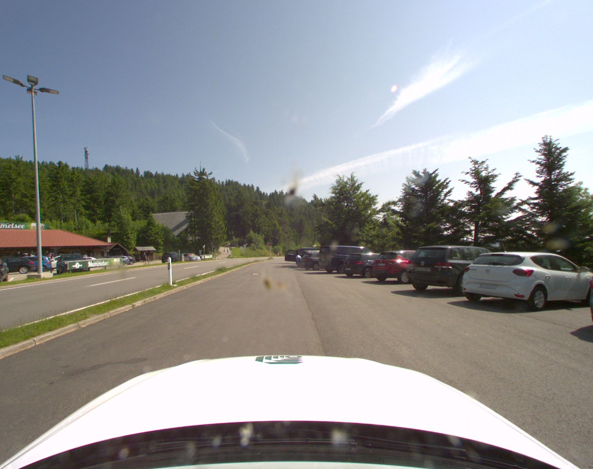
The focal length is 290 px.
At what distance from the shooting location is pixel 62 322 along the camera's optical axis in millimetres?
5295

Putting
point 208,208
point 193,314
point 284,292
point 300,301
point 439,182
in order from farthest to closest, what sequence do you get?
1. point 208,208
2. point 439,182
3. point 284,292
4. point 300,301
5. point 193,314

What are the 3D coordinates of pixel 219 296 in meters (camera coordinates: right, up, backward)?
(-2.63, -2.05, -9.34)

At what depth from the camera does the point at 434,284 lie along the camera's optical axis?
10.2 m

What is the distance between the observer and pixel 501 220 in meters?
19.3

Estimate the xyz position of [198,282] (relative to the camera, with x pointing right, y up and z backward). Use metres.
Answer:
(-4.69, -2.25, -13.14)

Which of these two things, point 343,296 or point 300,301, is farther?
point 343,296

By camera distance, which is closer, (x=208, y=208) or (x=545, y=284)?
(x=545, y=284)

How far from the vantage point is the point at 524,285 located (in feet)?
24.8

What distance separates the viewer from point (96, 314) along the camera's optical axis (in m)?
6.24

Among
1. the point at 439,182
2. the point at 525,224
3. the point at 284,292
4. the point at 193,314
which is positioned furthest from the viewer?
the point at 439,182

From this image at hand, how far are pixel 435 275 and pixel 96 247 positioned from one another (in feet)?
180

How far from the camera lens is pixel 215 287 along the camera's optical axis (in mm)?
11728

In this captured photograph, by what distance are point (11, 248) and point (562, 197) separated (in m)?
59.0

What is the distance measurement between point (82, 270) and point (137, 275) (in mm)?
6181

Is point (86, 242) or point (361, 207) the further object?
point (86, 242)

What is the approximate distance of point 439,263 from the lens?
1000 centimetres

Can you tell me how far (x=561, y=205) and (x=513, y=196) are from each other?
9.83ft

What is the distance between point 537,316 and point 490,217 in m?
14.4

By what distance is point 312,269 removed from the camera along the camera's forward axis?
75.9 feet

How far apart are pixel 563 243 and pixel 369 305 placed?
16.6 metres

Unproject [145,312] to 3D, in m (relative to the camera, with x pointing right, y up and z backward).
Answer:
(-3.79, -1.93, -6.80)

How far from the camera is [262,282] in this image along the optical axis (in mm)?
13469
